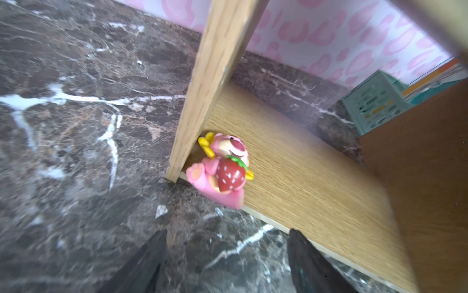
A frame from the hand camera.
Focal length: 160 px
**Question:** In the real world, how wide is the strawberry near (220, 170)?
**Answer:** approximately 2.0 centimetres

